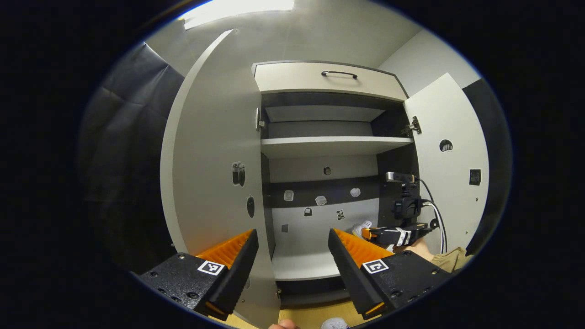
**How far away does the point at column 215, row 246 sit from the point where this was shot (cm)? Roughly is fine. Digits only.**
11

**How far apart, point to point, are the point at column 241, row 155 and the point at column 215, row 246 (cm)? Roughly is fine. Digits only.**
15

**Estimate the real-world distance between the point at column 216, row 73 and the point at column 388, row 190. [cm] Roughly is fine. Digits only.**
64

